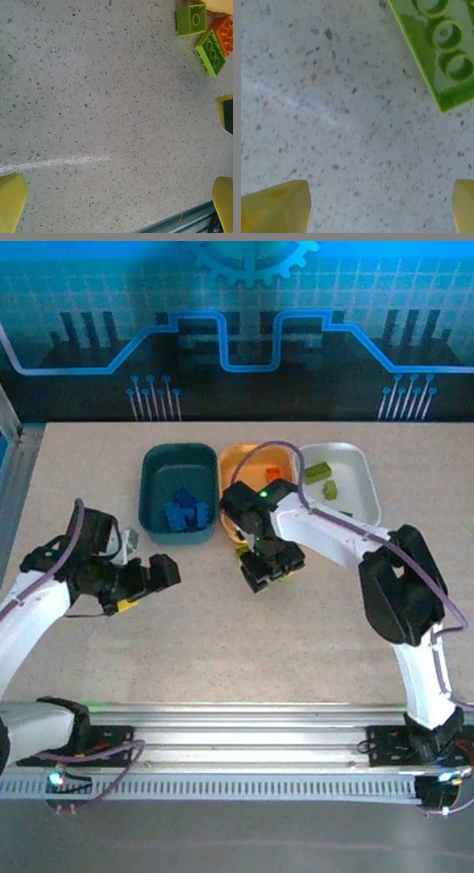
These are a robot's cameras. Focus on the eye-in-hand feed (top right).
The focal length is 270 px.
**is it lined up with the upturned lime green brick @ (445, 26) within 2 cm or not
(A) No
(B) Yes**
A

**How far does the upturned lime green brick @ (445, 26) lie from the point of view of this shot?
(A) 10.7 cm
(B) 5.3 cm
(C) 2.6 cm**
A

